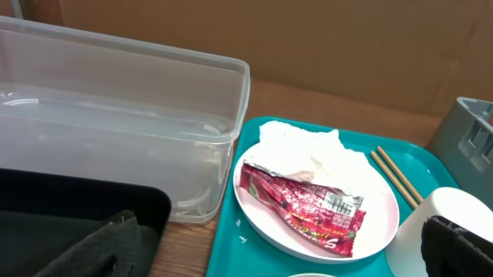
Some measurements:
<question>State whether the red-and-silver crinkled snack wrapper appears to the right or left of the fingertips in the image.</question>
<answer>right</answer>
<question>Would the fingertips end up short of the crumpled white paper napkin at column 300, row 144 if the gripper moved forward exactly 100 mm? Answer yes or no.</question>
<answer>yes</answer>
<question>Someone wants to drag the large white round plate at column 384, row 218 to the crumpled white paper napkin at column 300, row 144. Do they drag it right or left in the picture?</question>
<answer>left</answer>
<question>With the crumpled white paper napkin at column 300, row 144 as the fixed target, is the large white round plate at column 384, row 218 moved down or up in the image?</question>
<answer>up</answer>
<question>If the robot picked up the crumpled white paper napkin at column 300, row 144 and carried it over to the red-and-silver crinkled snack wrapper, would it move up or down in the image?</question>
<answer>down</answer>
